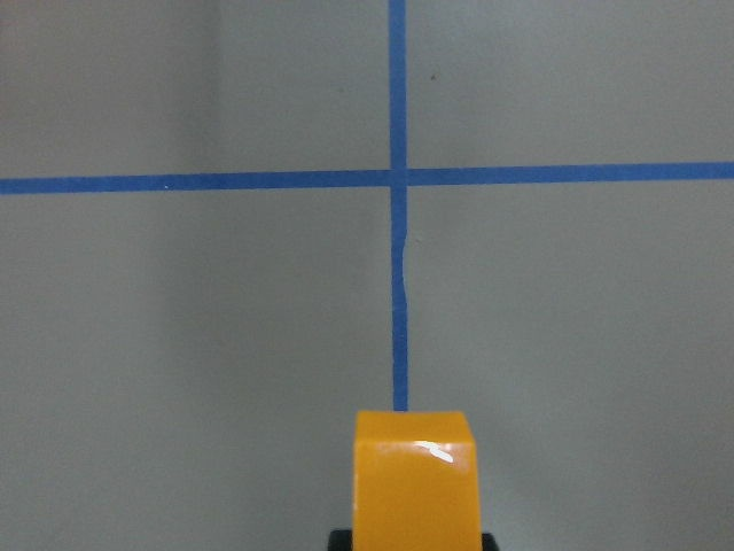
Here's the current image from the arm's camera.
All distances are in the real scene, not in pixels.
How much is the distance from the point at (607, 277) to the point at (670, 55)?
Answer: 13.0 centimeters
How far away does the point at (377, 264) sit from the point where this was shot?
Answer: 32.3 centimeters
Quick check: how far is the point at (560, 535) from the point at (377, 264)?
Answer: 20.8 centimeters
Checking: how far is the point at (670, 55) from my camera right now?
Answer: 30.1 centimeters
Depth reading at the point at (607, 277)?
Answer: 31.7 centimeters
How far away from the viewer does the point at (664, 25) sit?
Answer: 29.9 centimeters
